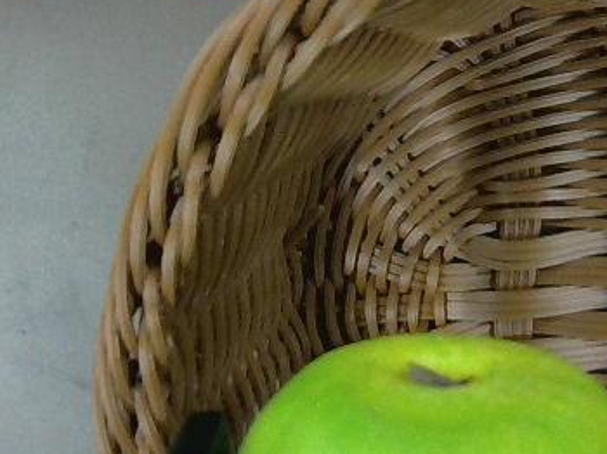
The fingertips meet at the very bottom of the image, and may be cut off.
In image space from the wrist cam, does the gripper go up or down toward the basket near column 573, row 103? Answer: up
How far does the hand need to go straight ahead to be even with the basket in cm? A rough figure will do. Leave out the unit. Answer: 5
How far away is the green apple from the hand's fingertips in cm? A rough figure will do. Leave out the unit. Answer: 3
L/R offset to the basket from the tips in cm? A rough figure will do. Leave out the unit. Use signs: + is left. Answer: -4
